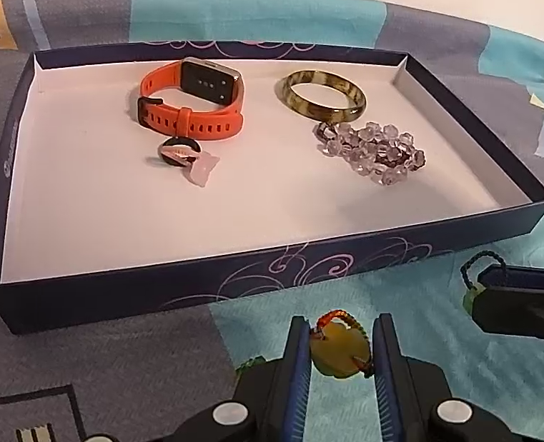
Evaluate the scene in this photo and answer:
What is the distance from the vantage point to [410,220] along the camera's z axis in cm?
23.7

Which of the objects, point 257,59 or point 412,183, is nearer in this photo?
point 412,183

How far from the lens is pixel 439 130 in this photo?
317 millimetres

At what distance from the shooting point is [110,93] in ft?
0.885

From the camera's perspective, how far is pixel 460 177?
27.9 centimetres

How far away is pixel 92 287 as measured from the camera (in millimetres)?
145

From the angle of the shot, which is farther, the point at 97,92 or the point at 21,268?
the point at 97,92

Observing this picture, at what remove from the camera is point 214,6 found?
344 millimetres

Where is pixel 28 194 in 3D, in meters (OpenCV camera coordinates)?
(-0.125, -0.013, 0.199)

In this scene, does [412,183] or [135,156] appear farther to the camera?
[412,183]

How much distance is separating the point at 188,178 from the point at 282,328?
96mm

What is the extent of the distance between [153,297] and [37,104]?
17.3 cm

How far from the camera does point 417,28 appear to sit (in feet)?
1.416

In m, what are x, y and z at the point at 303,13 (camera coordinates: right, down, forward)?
(0.024, -0.193, 0.377)

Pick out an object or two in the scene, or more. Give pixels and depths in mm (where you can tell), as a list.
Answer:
- orange watch (192, 105)
- yellow-orange pendant (339, 353): 117 mm
- navy box tray (221, 283): 170 mm
- bangle (324, 94)
- crystal bead bracelet (374, 148)

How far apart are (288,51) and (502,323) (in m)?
0.244

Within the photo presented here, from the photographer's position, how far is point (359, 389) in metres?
0.163

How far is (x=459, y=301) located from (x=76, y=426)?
0.181 m
